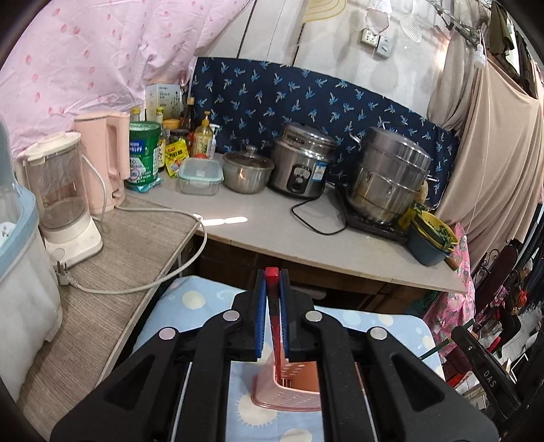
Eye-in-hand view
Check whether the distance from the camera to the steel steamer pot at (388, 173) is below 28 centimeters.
no
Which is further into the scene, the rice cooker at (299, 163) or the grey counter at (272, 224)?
The rice cooker sits farther back.
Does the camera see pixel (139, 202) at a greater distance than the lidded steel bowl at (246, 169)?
no
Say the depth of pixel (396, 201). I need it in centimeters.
Roughly 64.2 centimeters from the viewpoint.
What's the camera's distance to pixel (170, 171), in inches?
Close to 27.9 inches.
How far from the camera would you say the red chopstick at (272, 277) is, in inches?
Looks like 4.2 inches.
